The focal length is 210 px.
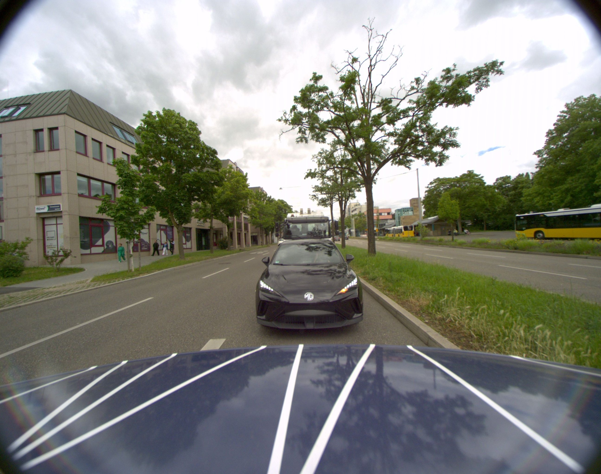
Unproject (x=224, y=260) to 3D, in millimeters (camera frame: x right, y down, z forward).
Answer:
(-6232, 1754, 17058)

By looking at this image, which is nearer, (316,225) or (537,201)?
(316,225)

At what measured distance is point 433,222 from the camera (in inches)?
1877

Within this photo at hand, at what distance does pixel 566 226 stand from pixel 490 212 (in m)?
43.6

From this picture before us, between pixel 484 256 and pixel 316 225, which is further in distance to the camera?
pixel 484 256

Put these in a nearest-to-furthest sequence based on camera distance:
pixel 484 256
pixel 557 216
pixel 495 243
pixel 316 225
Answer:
pixel 316 225 → pixel 484 256 → pixel 495 243 → pixel 557 216

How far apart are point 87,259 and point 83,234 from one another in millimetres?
1995

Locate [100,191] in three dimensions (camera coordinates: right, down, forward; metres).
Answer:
(-19.89, -4.78, 20.88)

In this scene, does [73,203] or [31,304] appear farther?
[73,203]

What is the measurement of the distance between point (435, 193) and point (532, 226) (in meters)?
22.4

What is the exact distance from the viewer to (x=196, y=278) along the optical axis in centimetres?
987

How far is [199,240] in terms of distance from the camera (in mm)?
34169

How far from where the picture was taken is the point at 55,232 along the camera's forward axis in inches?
626

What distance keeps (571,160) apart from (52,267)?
166 feet

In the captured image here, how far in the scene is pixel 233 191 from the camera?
22.4 m

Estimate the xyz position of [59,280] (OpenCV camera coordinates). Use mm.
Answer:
(-12282, 2111, 10717)

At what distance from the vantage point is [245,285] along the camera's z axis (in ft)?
25.7

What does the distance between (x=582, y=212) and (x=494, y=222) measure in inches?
1901

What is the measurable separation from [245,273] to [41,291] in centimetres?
810

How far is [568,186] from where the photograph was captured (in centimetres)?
2223

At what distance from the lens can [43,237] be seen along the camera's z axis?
52.1 ft

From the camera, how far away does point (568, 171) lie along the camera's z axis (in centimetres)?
2390

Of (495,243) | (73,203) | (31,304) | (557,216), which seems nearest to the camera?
(31,304)
